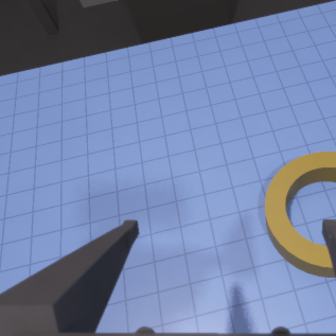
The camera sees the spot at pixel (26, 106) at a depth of 497 mm.
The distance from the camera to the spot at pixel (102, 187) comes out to 404 mm.
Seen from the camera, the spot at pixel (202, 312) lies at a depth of 307 mm.
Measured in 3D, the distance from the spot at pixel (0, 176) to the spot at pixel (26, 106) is 96 mm.
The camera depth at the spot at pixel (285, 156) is 371 mm.
